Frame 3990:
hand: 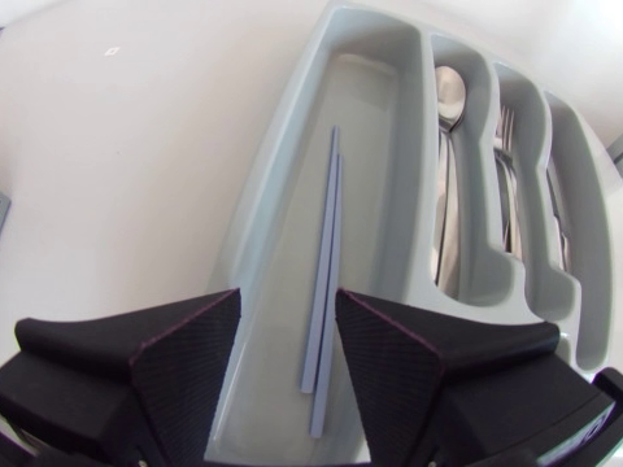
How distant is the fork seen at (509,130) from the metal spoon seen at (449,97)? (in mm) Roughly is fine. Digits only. 78
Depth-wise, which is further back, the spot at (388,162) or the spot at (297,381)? spot at (388,162)
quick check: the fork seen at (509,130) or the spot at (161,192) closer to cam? spot at (161,192)
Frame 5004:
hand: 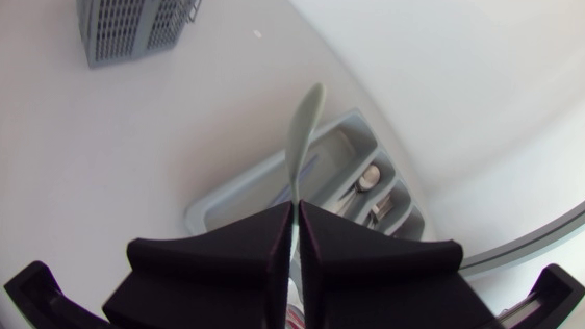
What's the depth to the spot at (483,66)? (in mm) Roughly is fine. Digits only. 428
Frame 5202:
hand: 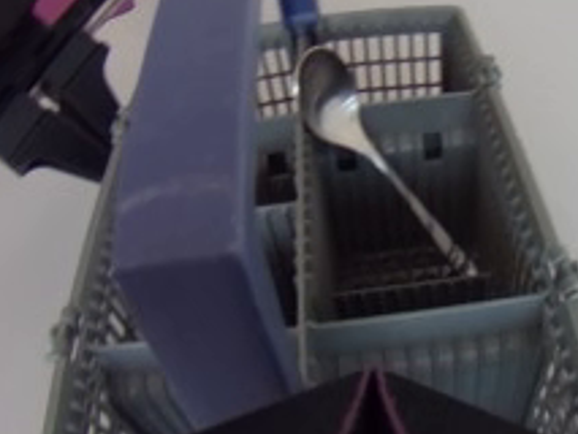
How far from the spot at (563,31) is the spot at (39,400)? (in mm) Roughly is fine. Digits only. 457
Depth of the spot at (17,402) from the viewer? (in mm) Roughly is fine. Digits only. 306
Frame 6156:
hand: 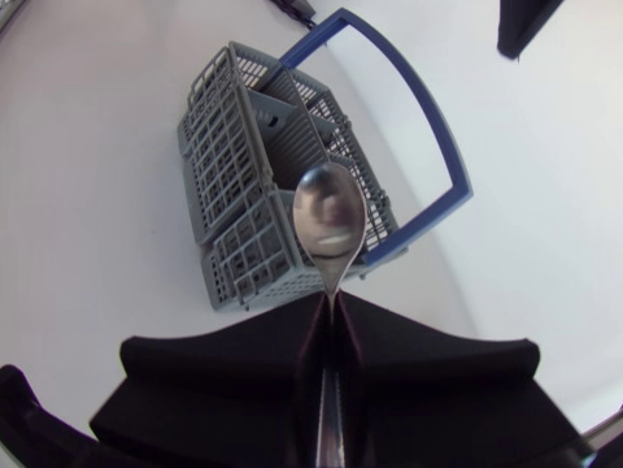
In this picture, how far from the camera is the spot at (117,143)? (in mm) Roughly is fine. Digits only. 231
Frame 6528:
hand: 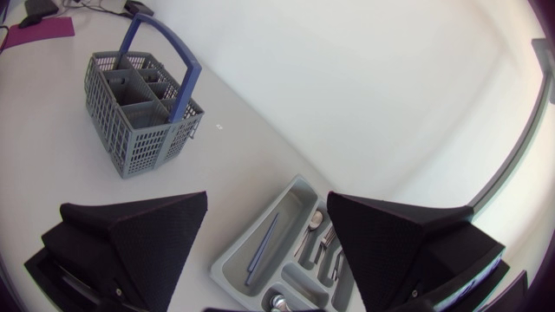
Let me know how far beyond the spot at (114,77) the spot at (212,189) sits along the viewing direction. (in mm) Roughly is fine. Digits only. 119
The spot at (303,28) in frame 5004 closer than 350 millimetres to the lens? No.
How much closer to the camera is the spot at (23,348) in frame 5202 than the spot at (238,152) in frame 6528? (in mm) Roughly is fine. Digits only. 189
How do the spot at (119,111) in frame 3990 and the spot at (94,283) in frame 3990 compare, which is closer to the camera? spot at (94,283) in frame 3990
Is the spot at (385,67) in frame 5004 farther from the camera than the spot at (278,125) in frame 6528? No.
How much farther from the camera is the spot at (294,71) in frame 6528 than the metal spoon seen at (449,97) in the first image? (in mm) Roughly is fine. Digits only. 488
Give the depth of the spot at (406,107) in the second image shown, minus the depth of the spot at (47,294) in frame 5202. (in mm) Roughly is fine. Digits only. 254
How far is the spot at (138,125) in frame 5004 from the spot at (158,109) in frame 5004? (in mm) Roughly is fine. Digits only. 35
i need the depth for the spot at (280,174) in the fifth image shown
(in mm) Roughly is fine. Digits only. 576
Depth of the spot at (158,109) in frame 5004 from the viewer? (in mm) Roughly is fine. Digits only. 252
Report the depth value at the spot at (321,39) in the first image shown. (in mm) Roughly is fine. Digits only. 175
